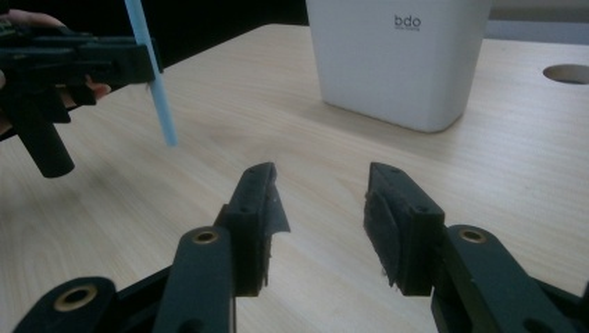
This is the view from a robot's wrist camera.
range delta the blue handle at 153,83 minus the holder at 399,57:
-4.3 cm
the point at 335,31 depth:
27.0 cm
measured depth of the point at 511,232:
18.3 cm
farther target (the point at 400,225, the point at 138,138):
the point at 138,138
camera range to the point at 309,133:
30.3 cm
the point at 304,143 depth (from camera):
29.2 cm
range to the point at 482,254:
6.3 cm
